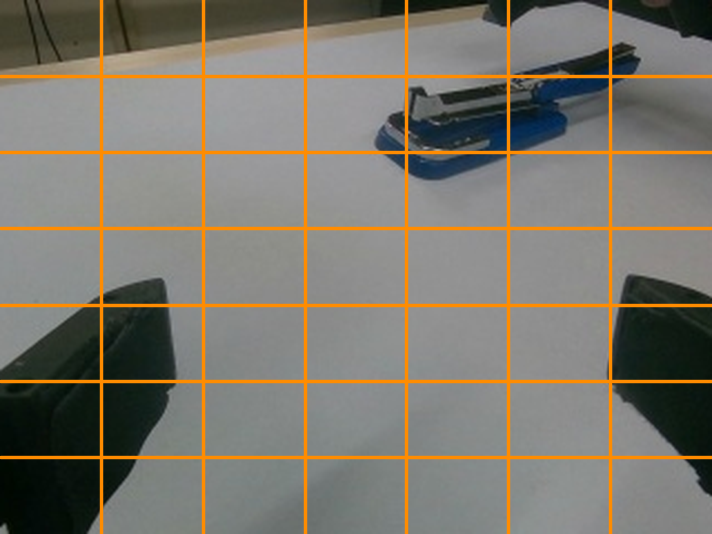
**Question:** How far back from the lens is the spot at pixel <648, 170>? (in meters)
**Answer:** ~0.308 m

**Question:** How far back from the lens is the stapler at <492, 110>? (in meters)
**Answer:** ~0.299 m

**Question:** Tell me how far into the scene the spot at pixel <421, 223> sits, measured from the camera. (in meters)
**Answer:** ~0.249 m

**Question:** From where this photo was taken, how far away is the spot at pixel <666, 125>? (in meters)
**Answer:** ~0.360 m

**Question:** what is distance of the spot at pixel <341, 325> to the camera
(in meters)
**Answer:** ~0.195 m

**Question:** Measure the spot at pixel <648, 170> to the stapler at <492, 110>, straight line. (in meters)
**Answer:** ~0.107 m

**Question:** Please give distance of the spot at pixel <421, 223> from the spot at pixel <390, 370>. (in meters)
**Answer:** ~0.093 m

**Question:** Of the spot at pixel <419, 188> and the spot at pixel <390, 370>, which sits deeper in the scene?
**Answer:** The spot at pixel <419, 188>

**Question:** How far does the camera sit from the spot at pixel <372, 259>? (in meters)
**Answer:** ~0.226 m

